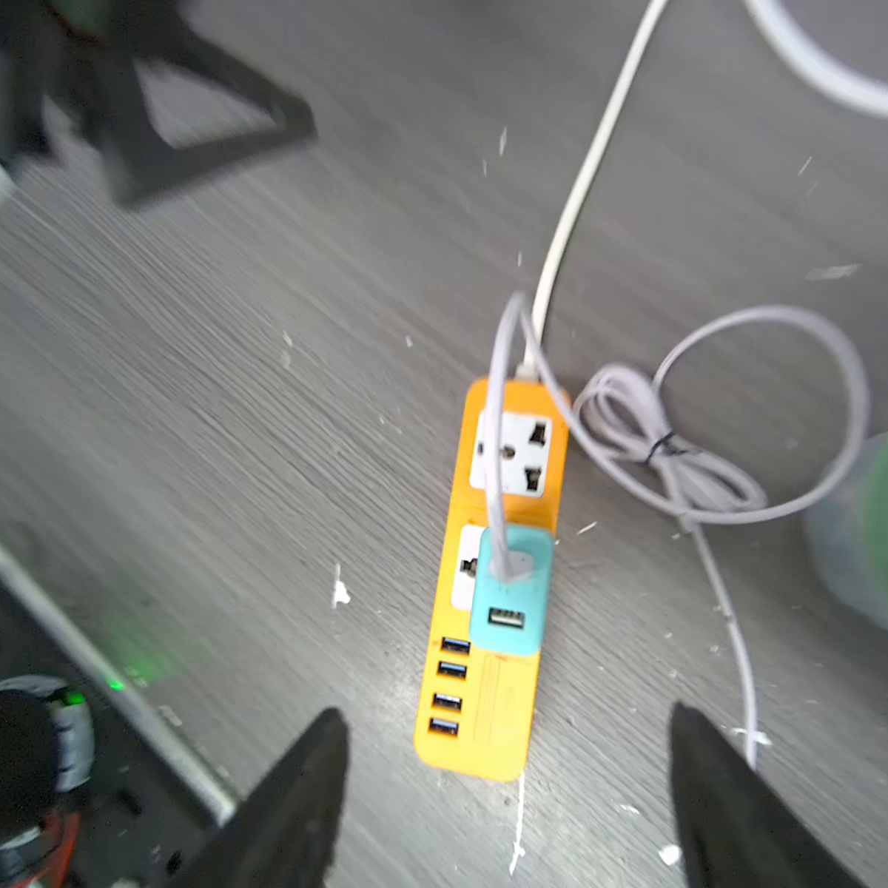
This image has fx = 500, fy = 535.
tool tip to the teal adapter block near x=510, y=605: 89 mm
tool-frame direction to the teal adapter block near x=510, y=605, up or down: down
